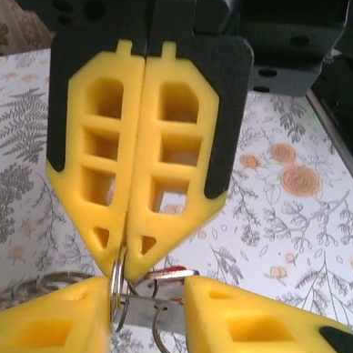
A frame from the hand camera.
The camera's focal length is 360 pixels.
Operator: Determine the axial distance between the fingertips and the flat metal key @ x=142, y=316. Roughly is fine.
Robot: 1 centimeter.
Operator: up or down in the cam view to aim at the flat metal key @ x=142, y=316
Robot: Down.
